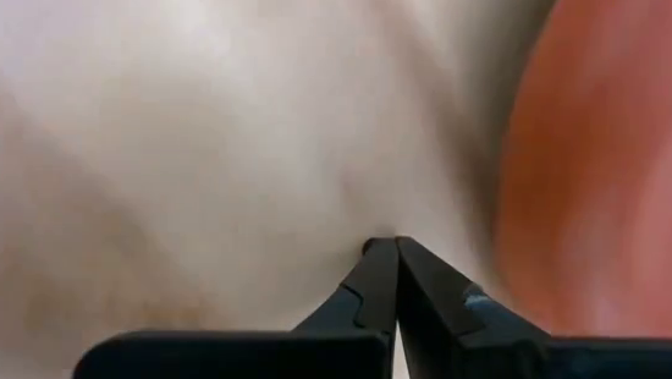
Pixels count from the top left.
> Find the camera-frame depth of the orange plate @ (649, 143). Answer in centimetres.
about 9.9 centimeters
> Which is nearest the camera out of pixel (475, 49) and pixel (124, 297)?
pixel (124, 297)
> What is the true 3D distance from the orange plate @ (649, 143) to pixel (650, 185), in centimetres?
about 1.2 centimeters
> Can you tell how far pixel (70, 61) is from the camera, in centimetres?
about 7.6 centimeters
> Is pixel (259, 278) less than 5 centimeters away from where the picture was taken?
no
